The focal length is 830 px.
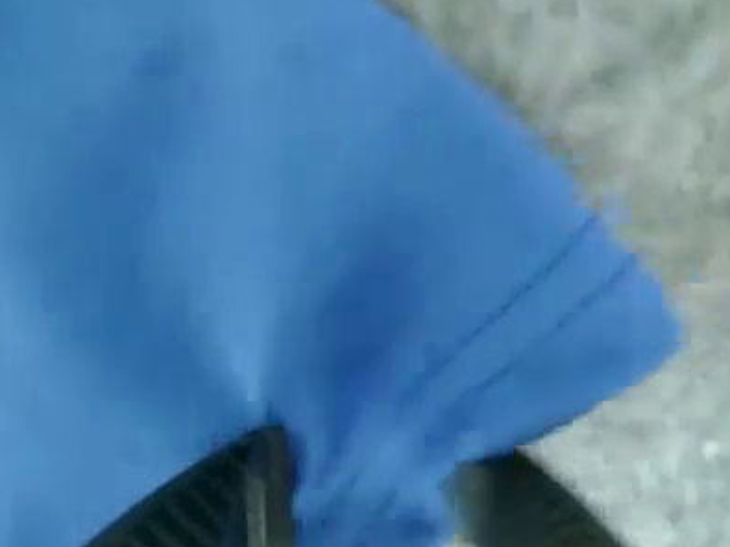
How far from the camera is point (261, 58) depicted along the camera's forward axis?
0.100 metres

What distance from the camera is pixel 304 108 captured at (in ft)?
0.334

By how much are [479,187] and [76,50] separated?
0.051 metres

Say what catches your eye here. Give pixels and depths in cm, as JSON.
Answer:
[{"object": "blue shirt", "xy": [117, 146], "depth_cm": 10.3}]

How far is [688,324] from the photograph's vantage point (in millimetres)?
120

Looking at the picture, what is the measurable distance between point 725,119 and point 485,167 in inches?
1.26

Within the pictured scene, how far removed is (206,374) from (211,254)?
0.057 feet

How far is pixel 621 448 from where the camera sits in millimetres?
126

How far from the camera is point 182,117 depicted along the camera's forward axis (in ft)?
0.335

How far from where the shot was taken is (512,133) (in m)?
0.105

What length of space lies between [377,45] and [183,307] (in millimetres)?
42

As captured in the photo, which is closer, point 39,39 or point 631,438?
point 39,39

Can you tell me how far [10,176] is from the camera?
4.04 inches

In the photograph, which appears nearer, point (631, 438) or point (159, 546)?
point (159, 546)

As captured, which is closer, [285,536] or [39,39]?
[39,39]

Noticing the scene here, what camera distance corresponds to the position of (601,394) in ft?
0.385

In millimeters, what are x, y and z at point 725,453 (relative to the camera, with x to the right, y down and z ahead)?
(54, 27, 127)

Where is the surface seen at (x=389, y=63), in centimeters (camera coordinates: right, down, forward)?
(0.3, -2.5, 10.1)
